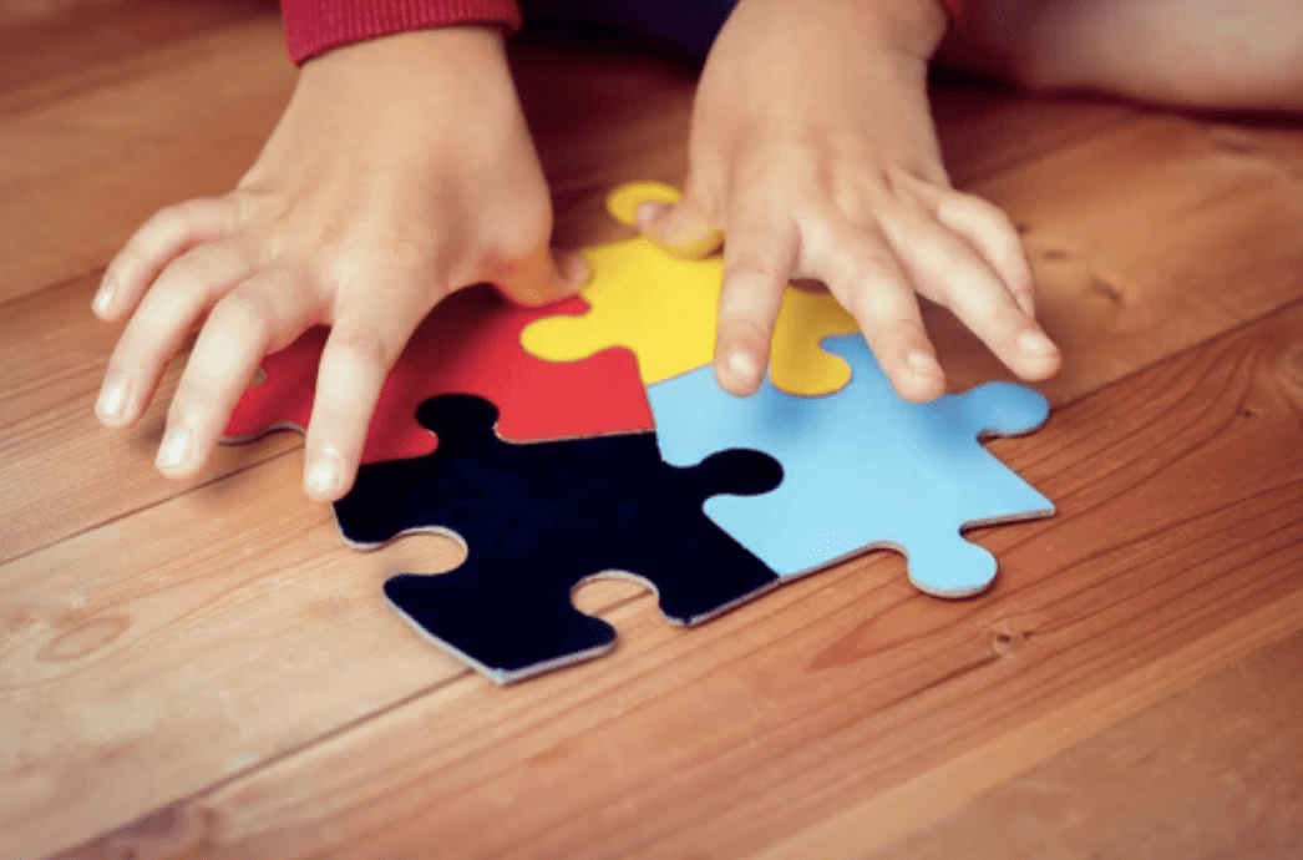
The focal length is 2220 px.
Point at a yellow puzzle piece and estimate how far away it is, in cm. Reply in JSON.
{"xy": [682, 313], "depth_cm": 49.6}
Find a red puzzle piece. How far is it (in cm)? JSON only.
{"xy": [462, 367], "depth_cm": 48.1}
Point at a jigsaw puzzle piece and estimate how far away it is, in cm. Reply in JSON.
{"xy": [549, 536], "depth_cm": 43.7}
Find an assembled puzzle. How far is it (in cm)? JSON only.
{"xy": [649, 456], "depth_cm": 45.5}
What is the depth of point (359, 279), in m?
0.46
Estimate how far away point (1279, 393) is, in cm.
48.6
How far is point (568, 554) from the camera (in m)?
0.43
